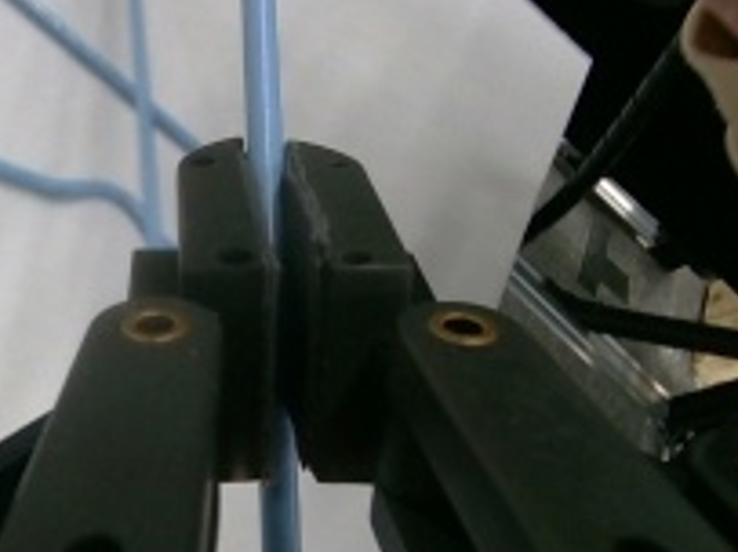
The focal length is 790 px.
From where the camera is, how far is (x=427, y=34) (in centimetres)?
37.1

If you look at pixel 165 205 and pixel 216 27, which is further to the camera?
pixel 216 27

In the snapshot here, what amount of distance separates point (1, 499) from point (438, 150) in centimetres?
29.4

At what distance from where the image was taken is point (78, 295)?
0.212 m

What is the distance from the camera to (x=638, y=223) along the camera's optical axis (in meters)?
1.657

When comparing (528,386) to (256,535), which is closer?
(528,386)

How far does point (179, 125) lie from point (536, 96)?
206 millimetres

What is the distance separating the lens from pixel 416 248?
30.9 centimetres

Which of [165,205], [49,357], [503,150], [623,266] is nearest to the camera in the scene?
[49,357]

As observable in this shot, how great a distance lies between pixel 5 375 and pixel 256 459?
0.126m

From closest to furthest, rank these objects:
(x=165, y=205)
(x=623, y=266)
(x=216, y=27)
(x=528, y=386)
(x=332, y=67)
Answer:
(x=528, y=386)
(x=165, y=205)
(x=216, y=27)
(x=332, y=67)
(x=623, y=266)

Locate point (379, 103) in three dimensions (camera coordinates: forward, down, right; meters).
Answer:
(0.331, -0.071, 0.003)

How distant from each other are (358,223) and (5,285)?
0.141 meters

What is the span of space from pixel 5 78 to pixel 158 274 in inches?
6.53

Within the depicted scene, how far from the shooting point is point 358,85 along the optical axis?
327 millimetres

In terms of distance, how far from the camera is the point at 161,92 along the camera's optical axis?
26.1 centimetres

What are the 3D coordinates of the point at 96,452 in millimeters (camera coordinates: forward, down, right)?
(59, 14, -21)

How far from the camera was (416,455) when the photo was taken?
81 millimetres

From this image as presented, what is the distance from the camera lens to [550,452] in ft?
0.216

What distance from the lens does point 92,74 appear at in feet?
0.805

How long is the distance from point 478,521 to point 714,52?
0.774 ft

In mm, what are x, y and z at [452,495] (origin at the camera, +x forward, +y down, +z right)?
(70, 19, 7)

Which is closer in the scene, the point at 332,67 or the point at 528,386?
the point at 528,386
